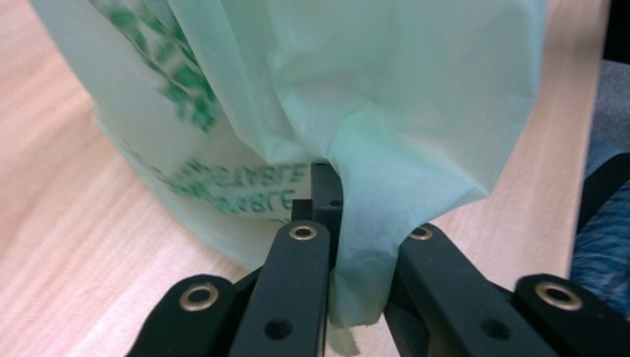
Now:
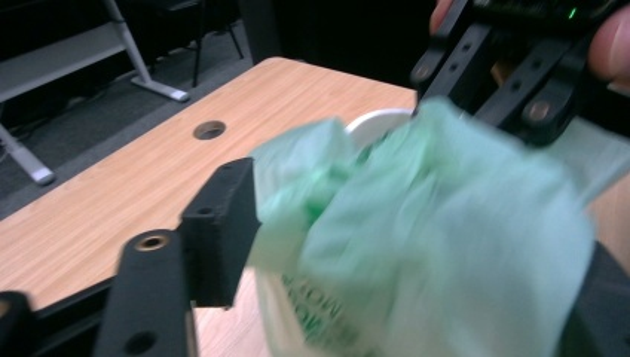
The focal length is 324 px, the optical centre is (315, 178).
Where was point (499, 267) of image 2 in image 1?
moved
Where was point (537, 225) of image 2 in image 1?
moved
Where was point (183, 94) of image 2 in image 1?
out of view
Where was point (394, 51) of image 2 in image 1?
out of view
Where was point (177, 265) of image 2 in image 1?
on the gripper
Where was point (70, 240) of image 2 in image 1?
out of view
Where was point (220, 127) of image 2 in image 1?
out of view
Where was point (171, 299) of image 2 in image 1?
on the gripper
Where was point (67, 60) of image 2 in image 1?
out of view
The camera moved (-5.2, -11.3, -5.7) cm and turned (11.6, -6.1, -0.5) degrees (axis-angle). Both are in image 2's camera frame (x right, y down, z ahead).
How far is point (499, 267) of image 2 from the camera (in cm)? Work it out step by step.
Match in image 1: it moved, so can't triangulate
Depth ~ 6.6 cm
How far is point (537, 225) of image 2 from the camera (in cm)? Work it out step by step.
Match in image 1: it moved, so can't triangulate
Depth ~ 6.5 cm
